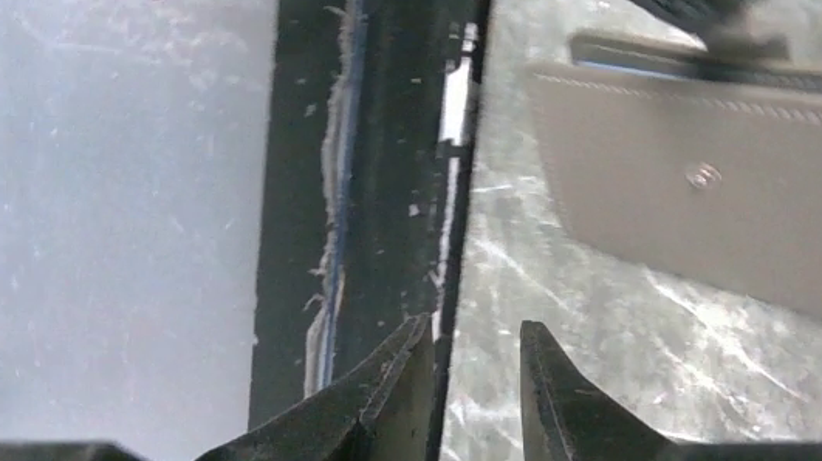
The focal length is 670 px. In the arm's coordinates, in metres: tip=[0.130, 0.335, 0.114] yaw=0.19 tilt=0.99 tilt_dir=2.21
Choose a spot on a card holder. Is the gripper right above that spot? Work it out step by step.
Card holder: at (759, 186)
Spot straight below the gripper: (642, 302)
Gap right in the picture ≈ 0.045 m
Gap up in the picture ≈ 0.036 m
Picture right, in the arm's axes = (cos(yaw), sin(yaw)) = (cos(0.19), sin(0.19)) = (0.982, 0.189)
Picture up, in the arm's axes = (-sin(yaw), cos(yaw)) = (-0.189, 0.982)
Move = gap right × picture right + gap up × picture up = 0.045 × (0.982, 0.189) + 0.036 × (-0.189, 0.982) = (0.037, 0.044) m
Goal = tip + move = (0.130, 0.335) + (0.037, 0.044) = (0.167, 0.379) m
Length of the move = √(0.037² + 0.044²) = 0.057 m
Lined up (within 0.02 m)? 0.057 ≥ 0.02, so no
